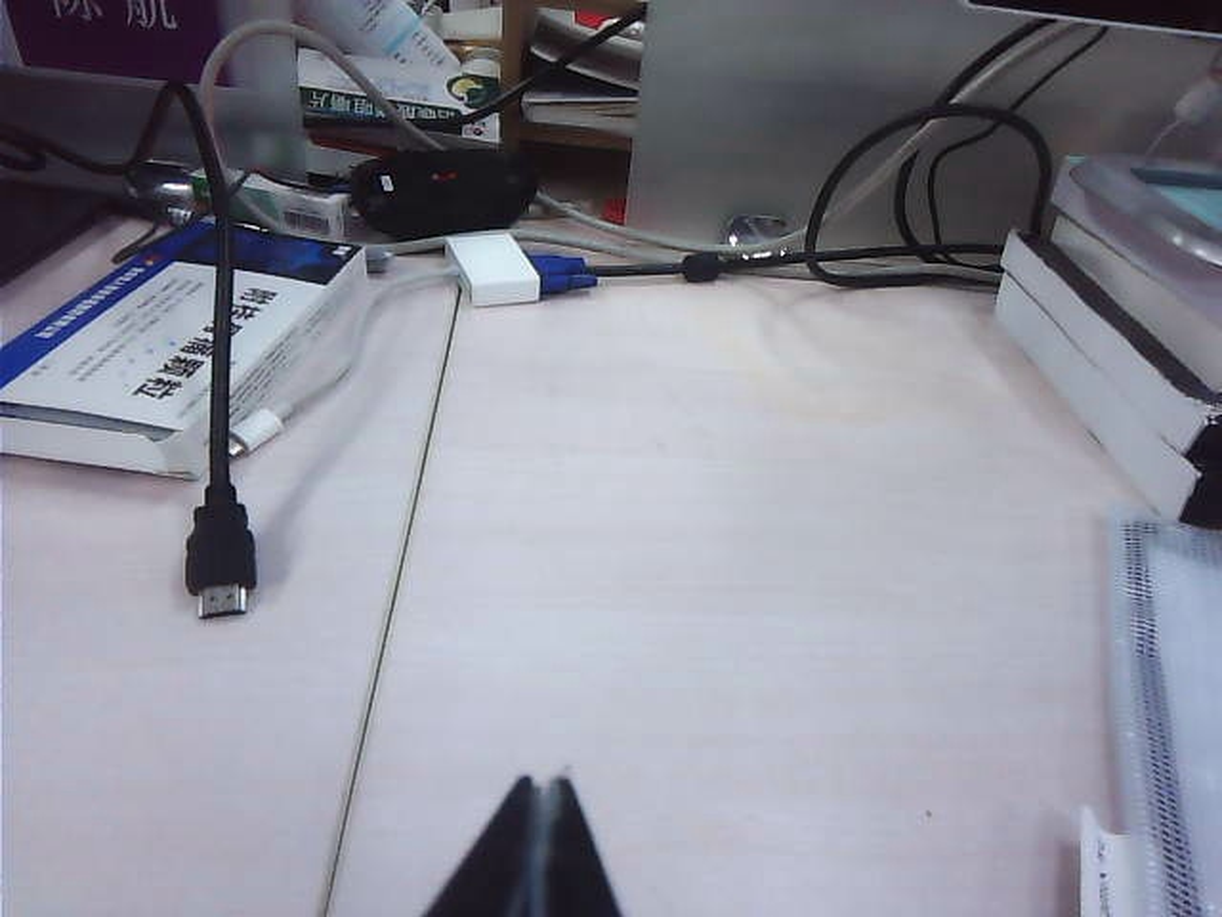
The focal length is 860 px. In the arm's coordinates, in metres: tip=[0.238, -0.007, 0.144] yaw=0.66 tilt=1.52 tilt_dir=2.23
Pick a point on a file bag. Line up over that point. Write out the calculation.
File bag: at (1167, 686)
Spot straight below the gripper: below the image
Gap right in the image ≈ 0.202 m
Gap up in the image ≈ 0.154 m
Image right, in the arm's axes = (cos(yaw), sin(yaw)) = (cos(0.66), sin(0.66)) = (0.790, 0.613)
Image up, in the arm's axes = (-sin(yaw), cos(yaw)) = (-0.613, 0.790)
Move = gap right × image right + gap up × image up = 0.202 × (0.790, 0.613) + 0.154 × (-0.613, 0.790) = (0.065, 0.245) m
Goal = tip + move = (0.238, -0.007) + (0.065, 0.245) = (0.303, 0.238) m
Length of the move = √(0.065² + 0.245²) = 0.253 m
Already lined up (within 0.02 m)? 0.253 ≥ 0.02, so no
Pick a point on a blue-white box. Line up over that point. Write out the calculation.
Blue-white box: at (174, 354)
Spot straight below the gripper: below the image
Gap right in the image ≈ -0.172 m
Gap up in the image ≈ 0.259 m
Image right, in the arm's axes = (cos(yaw), sin(yaw)) = (cos(0.66), sin(0.66)) = (0.790, 0.613)
Image up, in the arm's axes = (-sin(yaw), cos(yaw)) = (-0.613, 0.790)
Move = gap right × image right + gap up × image up = -0.172 × (0.790, 0.613) + 0.259 × (-0.613, 0.790) = (-0.295, 0.099) m
Goal = tip + move = (0.238, -0.007) + (-0.295, 0.099) = (-0.057, 0.092) m
Length of the move = √((-0.295)² + 0.099²) = 0.311 m
Already lined up (within 0.02 m)? 0.311 ≥ 0.02, so no
